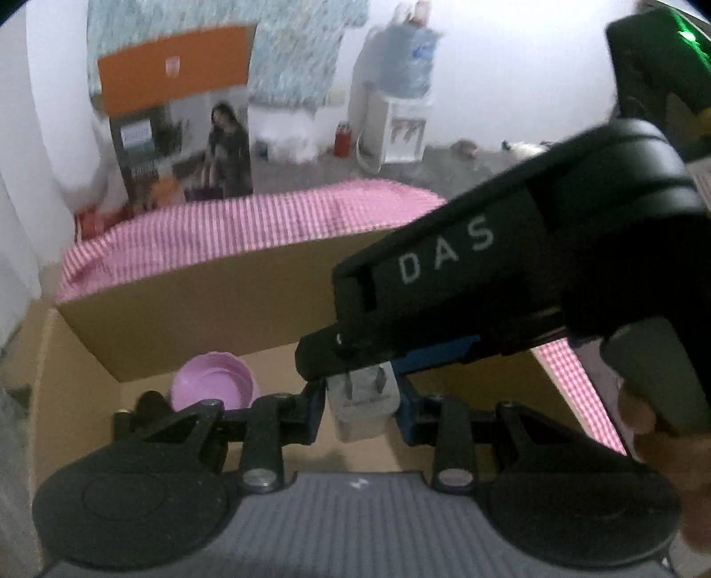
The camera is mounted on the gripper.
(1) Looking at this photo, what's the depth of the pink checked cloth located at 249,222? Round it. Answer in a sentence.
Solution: In this image, the depth of the pink checked cloth located at 249,222 is roughly 16 in.
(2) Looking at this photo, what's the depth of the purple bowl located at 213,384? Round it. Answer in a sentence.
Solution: In this image, the depth of the purple bowl located at 213,384 is roughly 10 in.
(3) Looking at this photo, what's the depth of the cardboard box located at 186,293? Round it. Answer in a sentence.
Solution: In this image, the depth of the cardboard box located at 186,293 is roughly 9 in.
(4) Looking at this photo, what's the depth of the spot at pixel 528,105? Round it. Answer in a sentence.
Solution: In this image, the depth of the spot at pixel 528,105 is roughly 69 in.
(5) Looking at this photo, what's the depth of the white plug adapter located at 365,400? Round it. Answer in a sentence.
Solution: In this image, the depth of the white plug adapter located at 365,400 is roughly 5 in.
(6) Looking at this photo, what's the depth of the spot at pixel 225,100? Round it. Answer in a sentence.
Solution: In this image, the depth of the spot at pixel 225,100 is roughly 33 in.
